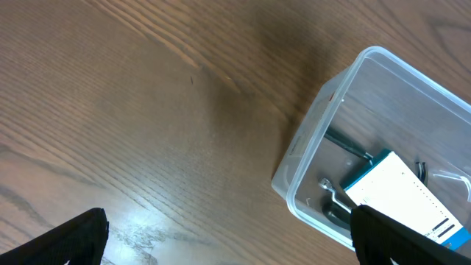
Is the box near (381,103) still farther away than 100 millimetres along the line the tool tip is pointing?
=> yes
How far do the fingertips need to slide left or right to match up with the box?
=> Roughly 207 millimetres right for the box.
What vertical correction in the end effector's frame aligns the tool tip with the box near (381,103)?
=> Shift 40 millimetres down.
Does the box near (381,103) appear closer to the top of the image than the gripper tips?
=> Yes.
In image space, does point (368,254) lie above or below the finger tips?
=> In the picture, point (368,254) is below the finger tips.
